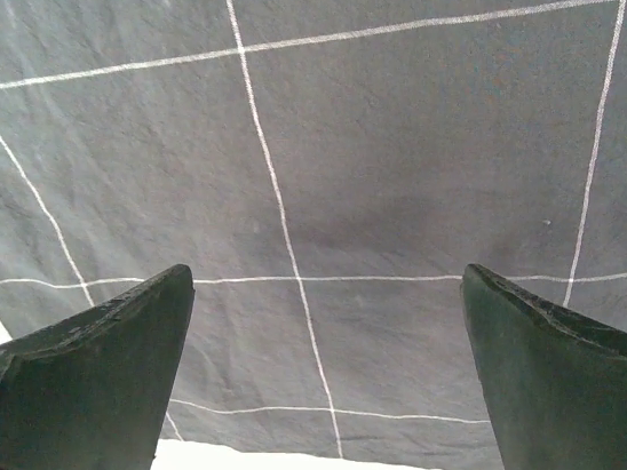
Point <185, 231> and point <624, 42>: which one is nearer to the camera? Reply in plain English.
Point <624, 42>, I think.

I want to know how far point <540, 265> is from the camera. In mm, please. Reply in plain English.
The camera is 150 mm from point <540, 265>.

how far point <113, 202> from point <106, 100>
In mm, please. Reply in plain English.
About 42 mm.

What's the depth to point <106, 100> (mm)? Reply in plain English.
Depth: 147 mm.

Find the depth of point <211, 197>. In mm, please. Reply in plain English.
Approximately 162 mm.

Of point <113, 202> and point <547, 412>, which sits deeper in the scene? Reply in plain English.
Point <113, 202>.

